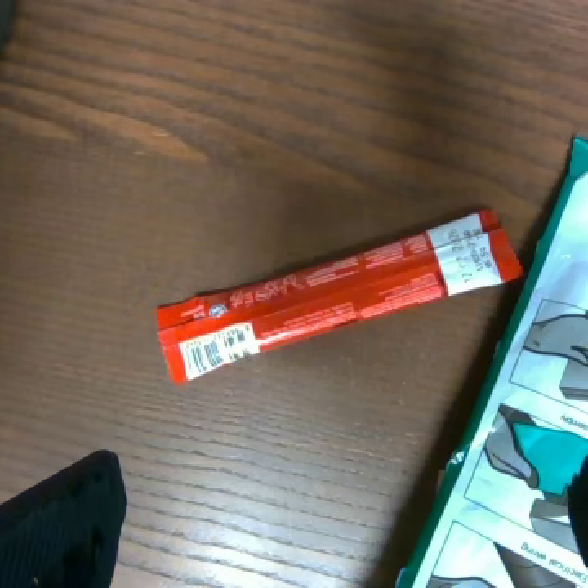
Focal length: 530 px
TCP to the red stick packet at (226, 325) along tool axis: 125 millimetres
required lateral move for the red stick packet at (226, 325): left
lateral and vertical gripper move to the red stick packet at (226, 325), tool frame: left by 49 millimetres, then down by 39 millimetres
